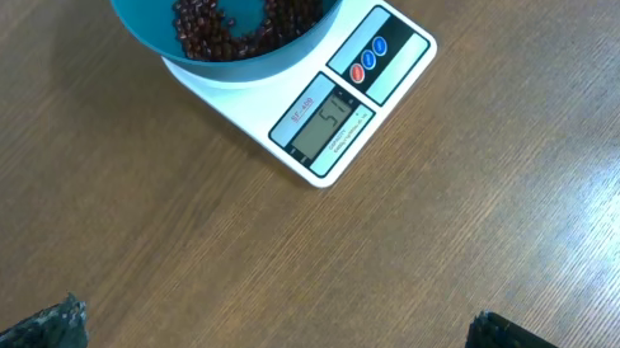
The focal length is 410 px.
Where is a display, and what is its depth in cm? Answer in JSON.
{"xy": [334, 112], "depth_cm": 32.2}
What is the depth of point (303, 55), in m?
0.293
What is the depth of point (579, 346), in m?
0.285
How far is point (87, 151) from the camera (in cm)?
36.1
